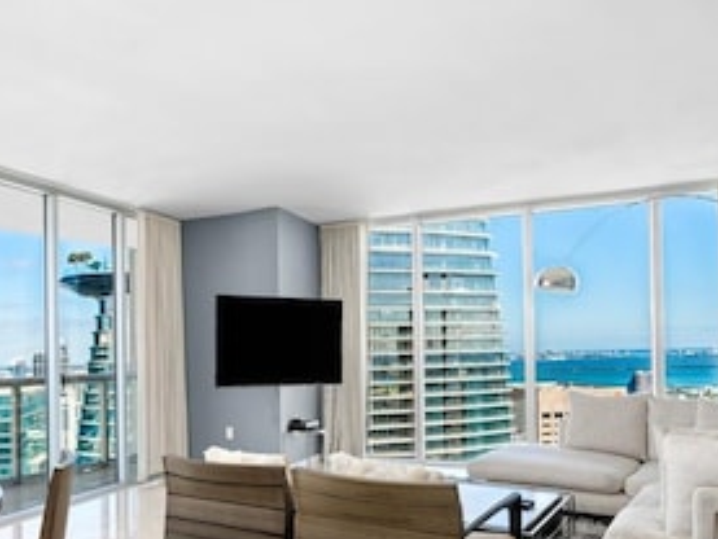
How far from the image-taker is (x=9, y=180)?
179 inches

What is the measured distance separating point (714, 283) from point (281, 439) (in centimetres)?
373

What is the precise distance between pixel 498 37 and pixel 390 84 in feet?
1.98

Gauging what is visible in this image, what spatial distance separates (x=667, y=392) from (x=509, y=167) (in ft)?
7.97

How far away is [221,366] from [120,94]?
2.15 m

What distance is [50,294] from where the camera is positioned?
479 cm

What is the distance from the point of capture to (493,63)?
3527 millimetres

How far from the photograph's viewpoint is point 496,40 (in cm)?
327

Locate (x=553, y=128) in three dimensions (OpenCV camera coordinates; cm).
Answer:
(108, -81, 460)

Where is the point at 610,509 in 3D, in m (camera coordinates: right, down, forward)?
(1.56, 1.60, 4.69)

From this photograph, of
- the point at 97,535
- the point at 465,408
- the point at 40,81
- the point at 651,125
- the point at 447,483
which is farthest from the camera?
the point at 465,408

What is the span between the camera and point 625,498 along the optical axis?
4.70 meters

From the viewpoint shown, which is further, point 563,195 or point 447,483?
point 563,195

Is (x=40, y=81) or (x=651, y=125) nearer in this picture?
(x=40, y=81)

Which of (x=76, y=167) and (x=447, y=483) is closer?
(x=447, y=483)

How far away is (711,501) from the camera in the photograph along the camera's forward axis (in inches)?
109

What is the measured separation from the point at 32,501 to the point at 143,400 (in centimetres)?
140

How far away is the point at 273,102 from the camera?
3.73 metres

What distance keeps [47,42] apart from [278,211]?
355cm

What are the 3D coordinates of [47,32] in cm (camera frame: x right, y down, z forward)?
(-129, -97, 267)

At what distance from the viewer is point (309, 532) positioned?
8.16ft

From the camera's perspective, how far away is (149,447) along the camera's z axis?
5587 mm

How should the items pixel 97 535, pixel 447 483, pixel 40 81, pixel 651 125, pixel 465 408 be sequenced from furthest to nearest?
pixel 465 408 → pixel 651 125 → pixel 97 535 → pixel 40 81 → pixel 447 483
